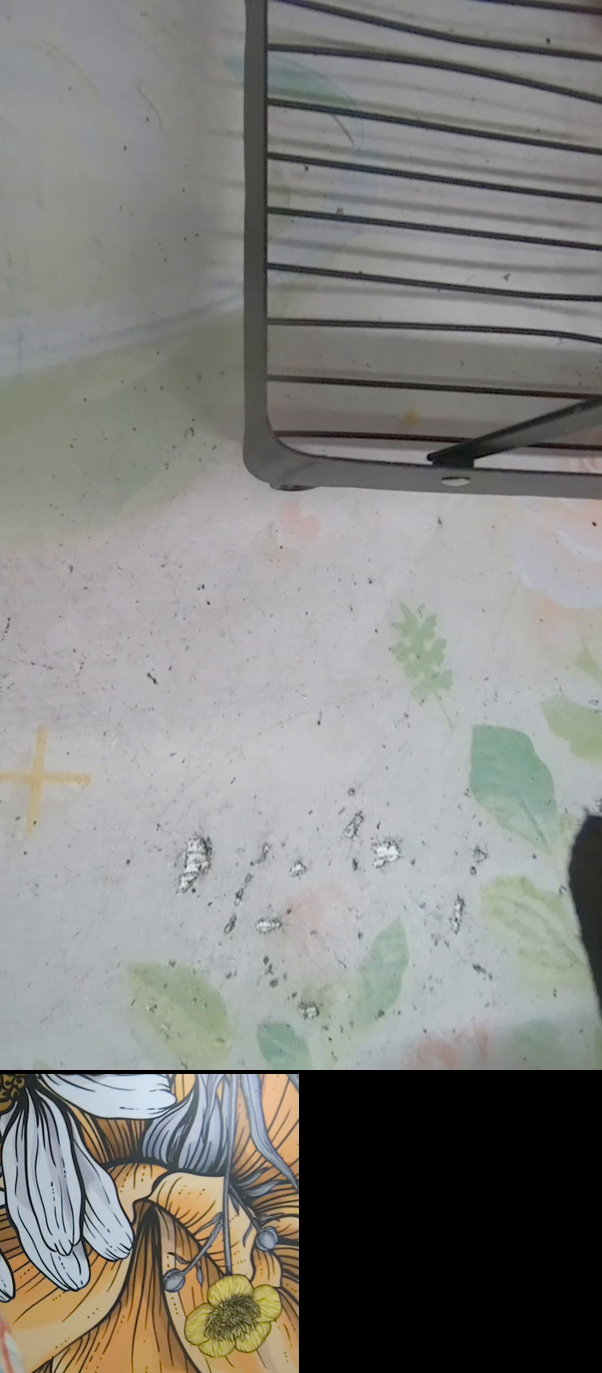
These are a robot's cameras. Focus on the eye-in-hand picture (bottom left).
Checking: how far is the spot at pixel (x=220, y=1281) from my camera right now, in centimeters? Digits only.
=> 28.1
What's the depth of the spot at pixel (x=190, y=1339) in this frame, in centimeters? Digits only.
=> 28.8
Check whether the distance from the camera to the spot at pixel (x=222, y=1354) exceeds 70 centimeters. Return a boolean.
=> False
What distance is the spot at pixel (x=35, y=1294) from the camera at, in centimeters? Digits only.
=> 24.3
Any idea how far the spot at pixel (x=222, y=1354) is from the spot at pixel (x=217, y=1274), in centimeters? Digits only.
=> 5.8
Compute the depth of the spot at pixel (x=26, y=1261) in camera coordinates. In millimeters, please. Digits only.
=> 234
